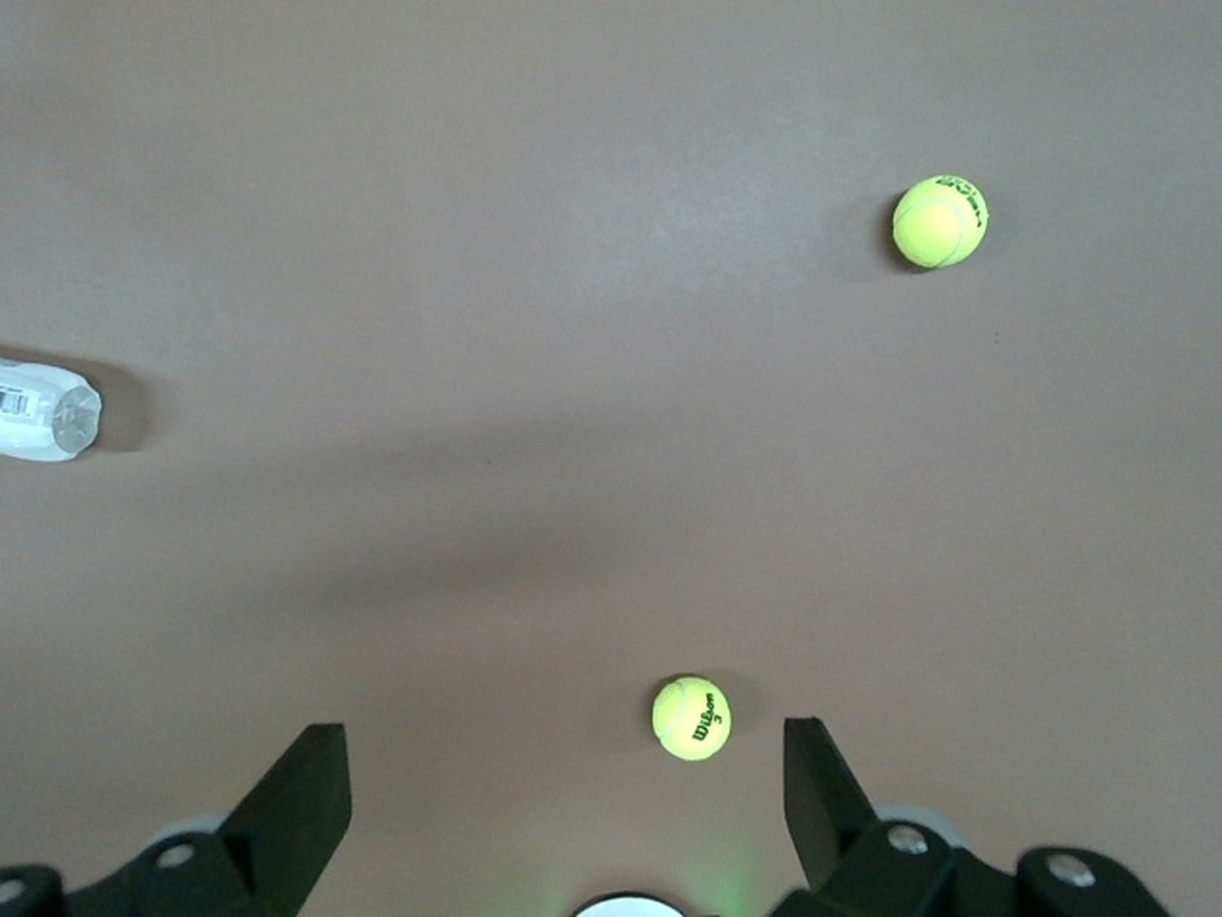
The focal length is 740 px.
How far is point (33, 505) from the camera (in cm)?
64.2
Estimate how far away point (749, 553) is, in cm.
65.7
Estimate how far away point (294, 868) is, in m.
0.126
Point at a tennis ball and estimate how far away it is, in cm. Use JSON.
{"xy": [940, 220], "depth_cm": 55.1}
